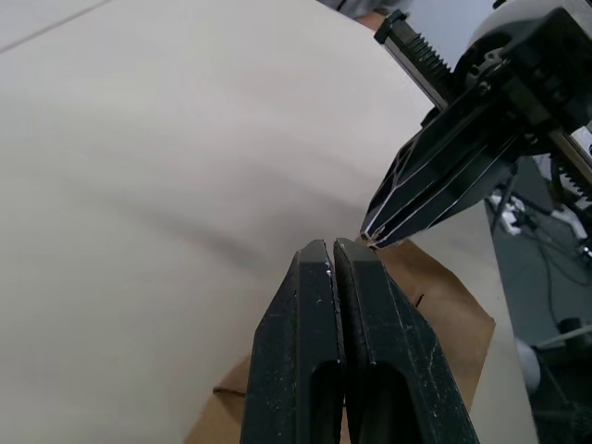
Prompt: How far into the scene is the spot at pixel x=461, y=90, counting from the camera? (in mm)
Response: 144

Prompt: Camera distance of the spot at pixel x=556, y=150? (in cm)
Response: 12.4

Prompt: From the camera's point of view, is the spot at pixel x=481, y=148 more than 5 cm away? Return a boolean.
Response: true

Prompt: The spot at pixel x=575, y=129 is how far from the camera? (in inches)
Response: 4.8

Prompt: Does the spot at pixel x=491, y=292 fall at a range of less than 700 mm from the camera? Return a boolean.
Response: true

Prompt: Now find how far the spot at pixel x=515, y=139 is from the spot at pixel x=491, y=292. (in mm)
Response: 186

